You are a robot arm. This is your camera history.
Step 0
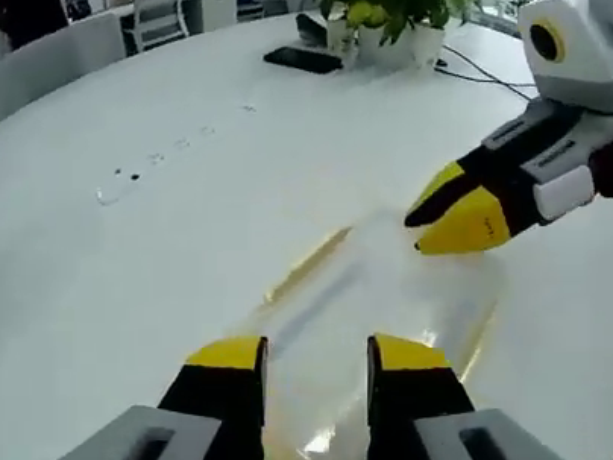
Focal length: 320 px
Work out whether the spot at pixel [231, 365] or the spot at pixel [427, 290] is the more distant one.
spot at pixel [427, 290]
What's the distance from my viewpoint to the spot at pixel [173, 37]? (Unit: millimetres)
2432
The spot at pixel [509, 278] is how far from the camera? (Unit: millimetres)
255
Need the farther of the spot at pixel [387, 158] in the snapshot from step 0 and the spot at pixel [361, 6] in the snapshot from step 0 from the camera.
spot at pixel [361, 6] in the snapshot from step 0
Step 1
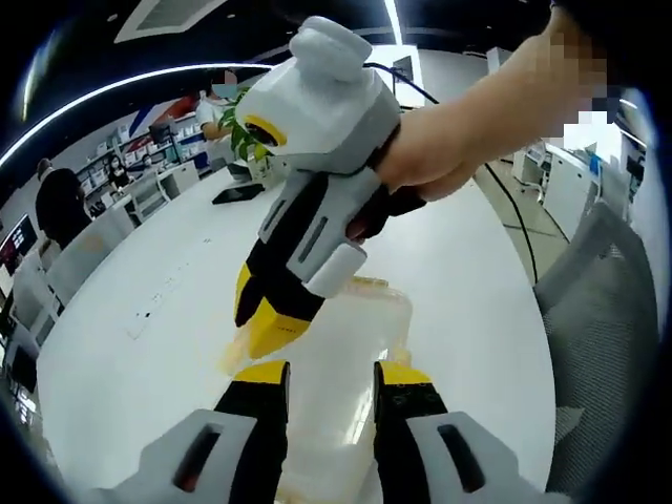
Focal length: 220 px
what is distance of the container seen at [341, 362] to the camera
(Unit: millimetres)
202
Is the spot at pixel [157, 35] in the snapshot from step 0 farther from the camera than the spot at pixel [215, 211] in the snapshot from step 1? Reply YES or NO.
YES
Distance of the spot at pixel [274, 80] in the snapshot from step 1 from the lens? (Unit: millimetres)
67
